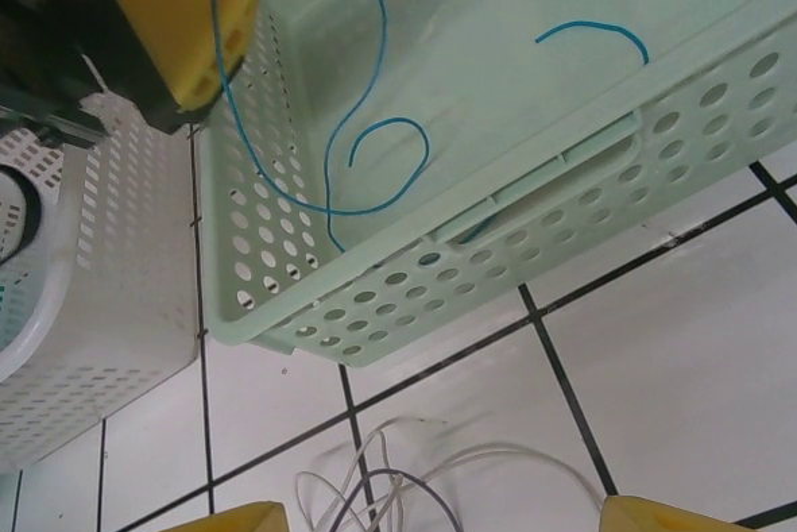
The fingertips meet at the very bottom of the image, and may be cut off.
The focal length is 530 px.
Measure how far the white basket seen at (97, 307) is from the gripper's fingertips. Measure in cm. Format: JSON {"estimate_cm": 23.8}
how far do I still have to push forward to be even with the mint green basket seen at (564, 138)
Measure in cm. Format: JSON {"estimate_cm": 8.9}
Sideways, where's the mint green basket seen at (564, 138) compared to the fingertips in cm? Format: JSON Count right as positive. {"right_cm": 3.5}
